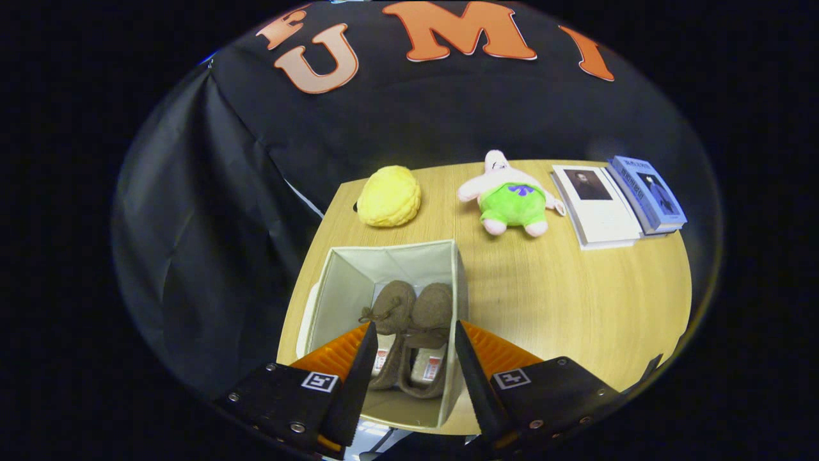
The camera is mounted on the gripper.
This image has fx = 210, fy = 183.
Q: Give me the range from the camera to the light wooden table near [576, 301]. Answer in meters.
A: approx. 0.288 m
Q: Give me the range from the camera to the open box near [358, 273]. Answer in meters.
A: approx. 0.355 m
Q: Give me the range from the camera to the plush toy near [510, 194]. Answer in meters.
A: approx. 0.344 m
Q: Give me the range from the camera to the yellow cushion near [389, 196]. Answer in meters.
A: approx. 0.445 m
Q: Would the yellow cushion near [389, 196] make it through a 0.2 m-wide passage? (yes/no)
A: yes
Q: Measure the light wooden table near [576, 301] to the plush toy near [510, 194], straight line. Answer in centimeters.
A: approx. 26.3 cm
